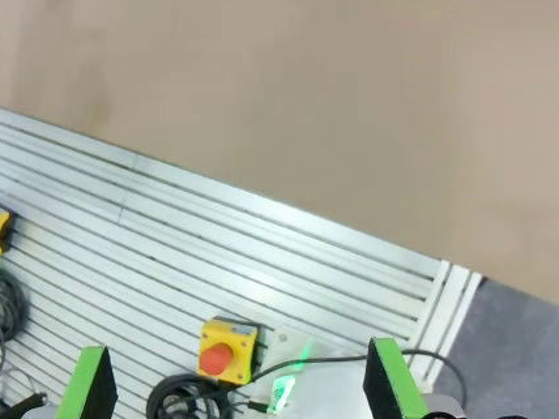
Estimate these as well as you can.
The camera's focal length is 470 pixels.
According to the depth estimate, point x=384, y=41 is 48 centimeters from the camera.
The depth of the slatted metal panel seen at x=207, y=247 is 69 centimeters.
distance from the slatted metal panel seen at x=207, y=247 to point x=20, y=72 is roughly 38 centimeters
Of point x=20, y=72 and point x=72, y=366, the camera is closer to point x=20, y=72.
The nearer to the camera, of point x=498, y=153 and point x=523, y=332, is point x=498, y=153.
